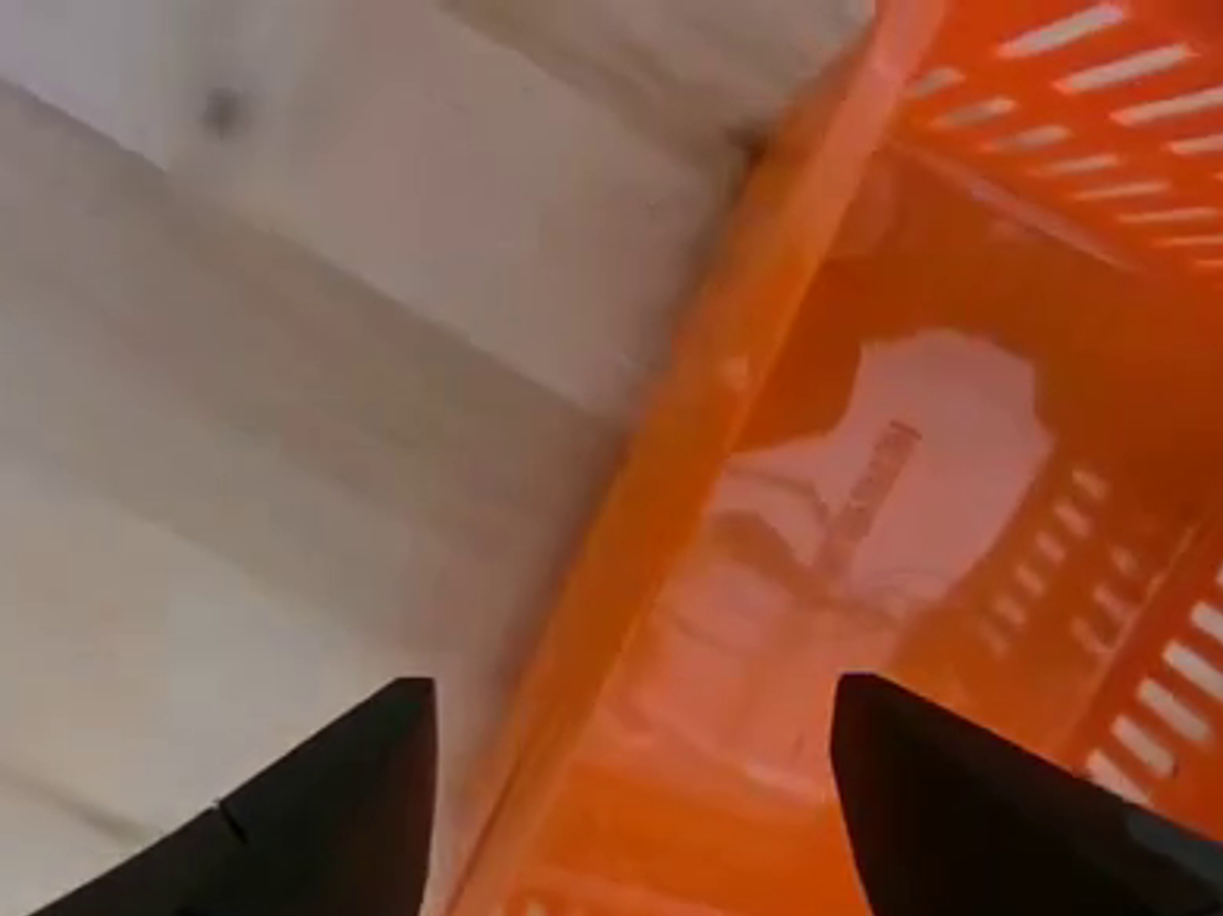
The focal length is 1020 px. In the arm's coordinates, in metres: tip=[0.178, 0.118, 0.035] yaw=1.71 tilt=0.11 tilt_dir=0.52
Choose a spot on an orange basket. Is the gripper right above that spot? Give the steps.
Orange basket: at (1074, 472)
Spot straight below the gripper: (618, 514)
Gap right in the picture ≈ 0.084 m
Gap up in the picture ≈ -0.001 m
Picture right, in the arm's axes = (cos(yaw), sin(yaw)) = (cos(1.71), sin(1.71)) = (-0.139, 0.990)
Picture up, in the arm's axes = (-sin(yaw), cos(yaw)) = (-0.990, -0.139)
Move = gap right × picture right + gap up × picture up = 0.084 × (-0.139, 0.990) + (-0.001) × (-0.990, -0.139) = (-0.011, 0.083) m
New position = tip + move = (0.178, 0.118) + (-0.011, 0.083) = (0.167, 0.201) m
Distance to move = √((-0.011)² + 0.083²) = 0.084 m
Lined up (within 0.02 m)? 0.084 ≥ 0.02, so no
